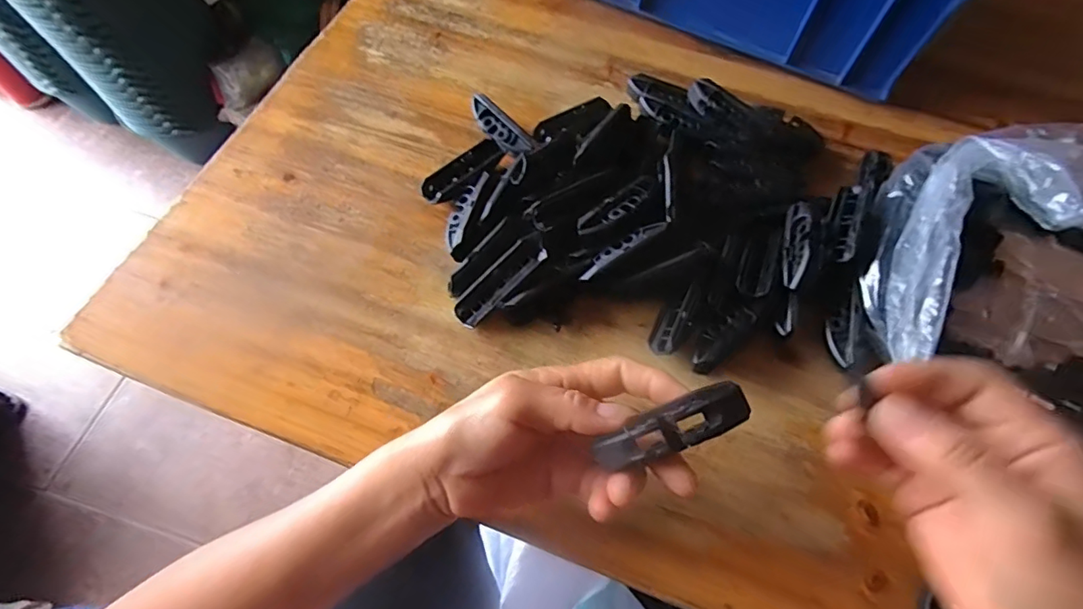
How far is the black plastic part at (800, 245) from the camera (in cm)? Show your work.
Opposite edges: (803, 201), (792, 290)
Physical size ≈ 6.1 cm
Size in the image = √((803 − 792)² + (290 − 201)²) = 90 px
Focal length ≈ 520 px
Distance from the camera = focal length × physical size / size in the image = 520 × 6.1 / 90 = 35.2 cm
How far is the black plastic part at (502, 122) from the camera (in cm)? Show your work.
Opposite edges: (471, 98), (531, 151)
Physical size ≈ 6.3 cm
Size in the image = √((531 − 471)² + (151 − 98)²) = 80 px
Distance from the camera = focal length × physical size / size in the image = 520 × 6.3 / 80 = 41.0 cm
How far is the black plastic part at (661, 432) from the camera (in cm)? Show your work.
Opposite edges: (594, 460), (745, 396)
Physical size ≈ 7.4 cm
Size in the image = √((745 − 594)² + (460 − 396)²) = 164 px
Distance from the camera = focal length × physical size / size in the image = 520 × 7.4 / 164 = 23.5 cm
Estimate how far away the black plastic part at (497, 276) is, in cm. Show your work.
Opposite edges: (459, 320), (542, 241)
Physical size ≈ 7.7 cm
Size in the image = √((542 − 459)² + (320 − 241)²) = 115 px
Distance from the camera = focal length × physical size / size in the image = 520 × 7.7 / 115 = 34.8 cm
